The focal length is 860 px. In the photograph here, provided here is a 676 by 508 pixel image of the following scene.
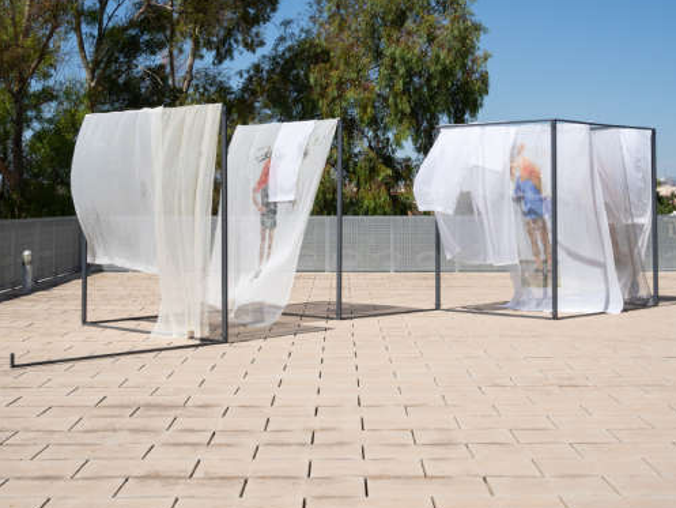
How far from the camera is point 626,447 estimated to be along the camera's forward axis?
5159 millimetres

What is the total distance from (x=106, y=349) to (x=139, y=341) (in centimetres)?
59

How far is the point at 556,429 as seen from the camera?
5595 millimetres

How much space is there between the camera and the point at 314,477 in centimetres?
462

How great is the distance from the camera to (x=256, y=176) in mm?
10336

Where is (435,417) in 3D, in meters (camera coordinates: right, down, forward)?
(0.67, 1.12, 5.93)

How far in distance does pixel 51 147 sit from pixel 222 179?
18.2 metres

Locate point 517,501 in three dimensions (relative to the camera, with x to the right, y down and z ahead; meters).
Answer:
(0.88, 1.21, 4.22)

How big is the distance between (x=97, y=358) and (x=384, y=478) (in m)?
4.54

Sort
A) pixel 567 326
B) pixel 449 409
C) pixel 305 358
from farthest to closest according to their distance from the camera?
pixel 567 326 → pixel 305 358 → pixel 449 409

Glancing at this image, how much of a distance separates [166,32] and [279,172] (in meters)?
22.0

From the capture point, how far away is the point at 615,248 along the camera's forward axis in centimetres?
1220

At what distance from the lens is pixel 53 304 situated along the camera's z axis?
43.0ft

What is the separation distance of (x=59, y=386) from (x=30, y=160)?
21.5 m

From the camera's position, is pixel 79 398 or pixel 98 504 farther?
pixel 79 398

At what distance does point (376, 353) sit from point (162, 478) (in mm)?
4197

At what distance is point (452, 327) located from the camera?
10494 mm

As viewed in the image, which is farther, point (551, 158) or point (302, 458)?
point (551, 158)

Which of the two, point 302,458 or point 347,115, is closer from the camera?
point 302,458

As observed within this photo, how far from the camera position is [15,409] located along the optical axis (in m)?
6.23

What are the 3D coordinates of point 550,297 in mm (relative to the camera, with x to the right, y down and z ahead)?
(2902, 594, 11761)

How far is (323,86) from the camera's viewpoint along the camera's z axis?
28714 millimetres

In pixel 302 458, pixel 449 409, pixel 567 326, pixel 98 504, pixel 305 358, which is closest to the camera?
pixel 98 504
